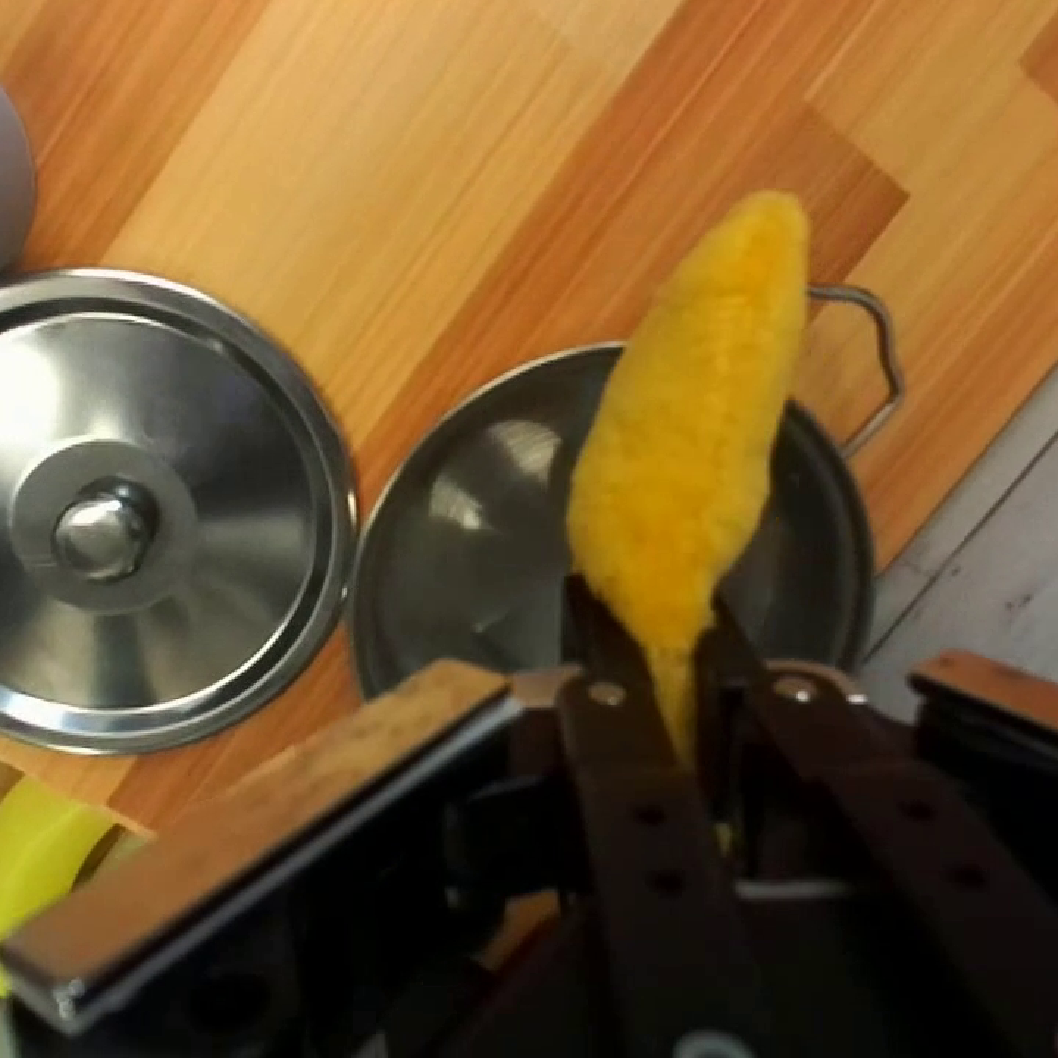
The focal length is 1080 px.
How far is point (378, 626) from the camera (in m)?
0.22
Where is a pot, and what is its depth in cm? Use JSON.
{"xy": [470, 545], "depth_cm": 22.3}
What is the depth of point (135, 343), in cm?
20.4
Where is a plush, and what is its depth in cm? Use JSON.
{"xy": [691, 428], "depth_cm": 14.5}
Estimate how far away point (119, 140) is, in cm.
19.6
